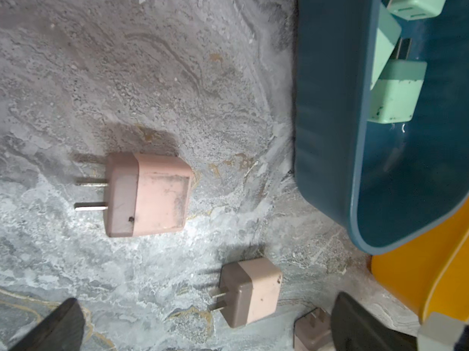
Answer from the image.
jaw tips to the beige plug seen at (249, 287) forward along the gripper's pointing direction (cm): 6.7
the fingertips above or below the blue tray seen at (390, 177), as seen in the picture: below
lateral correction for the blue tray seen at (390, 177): right
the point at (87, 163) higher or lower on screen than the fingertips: higher
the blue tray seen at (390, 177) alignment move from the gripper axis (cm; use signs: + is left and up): -17.5, -3.5
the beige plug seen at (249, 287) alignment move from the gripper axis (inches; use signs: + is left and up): -1.2, -3.1
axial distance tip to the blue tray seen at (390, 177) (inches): 5.8
